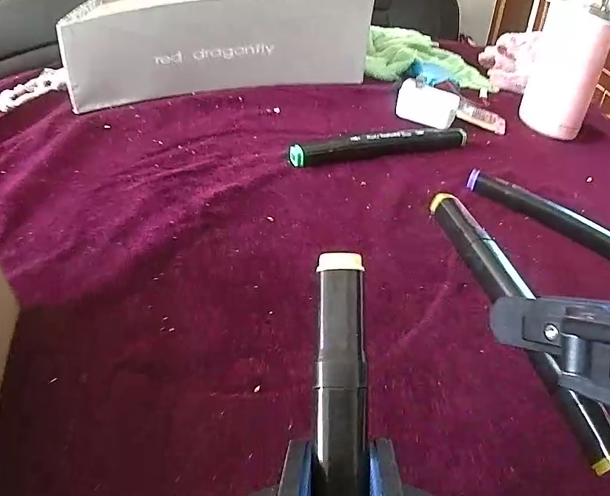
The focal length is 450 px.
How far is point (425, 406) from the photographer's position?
6.64 inches

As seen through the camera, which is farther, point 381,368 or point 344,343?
point 381,368

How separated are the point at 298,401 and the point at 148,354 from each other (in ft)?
0.230

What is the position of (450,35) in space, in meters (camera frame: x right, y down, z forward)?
(0.481, -0.772, 1.385)

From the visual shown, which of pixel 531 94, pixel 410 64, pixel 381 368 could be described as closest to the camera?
pixel 381 368

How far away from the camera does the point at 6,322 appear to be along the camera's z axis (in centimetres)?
18.0

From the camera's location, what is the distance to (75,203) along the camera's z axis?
0.270m

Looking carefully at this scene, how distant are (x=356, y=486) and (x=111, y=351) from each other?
0.134 meters

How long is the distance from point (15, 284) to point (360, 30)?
351 mm

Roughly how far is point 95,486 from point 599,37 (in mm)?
479

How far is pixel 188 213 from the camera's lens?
0.255 metres

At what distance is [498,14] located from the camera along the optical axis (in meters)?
1.371

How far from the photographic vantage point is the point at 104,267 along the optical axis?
22.3 cm

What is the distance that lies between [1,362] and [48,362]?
0.083ft

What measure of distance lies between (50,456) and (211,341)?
0.087 meters

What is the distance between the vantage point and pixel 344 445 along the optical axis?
0.103 metres

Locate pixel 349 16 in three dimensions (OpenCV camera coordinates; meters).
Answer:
(0.036, -0.218, 0.373)

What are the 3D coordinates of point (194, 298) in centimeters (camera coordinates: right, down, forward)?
(-5.3, 2.3, 20.9)

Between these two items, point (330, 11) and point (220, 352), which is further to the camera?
point (330, 11)

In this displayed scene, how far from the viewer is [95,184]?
0.938 feet

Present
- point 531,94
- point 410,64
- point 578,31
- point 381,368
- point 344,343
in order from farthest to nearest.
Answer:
point 410,64, point 531,94, point 578,31, point 381,368, point 344,343

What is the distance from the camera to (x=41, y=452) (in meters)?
0.145

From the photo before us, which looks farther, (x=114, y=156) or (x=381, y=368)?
(x=114, y=156)
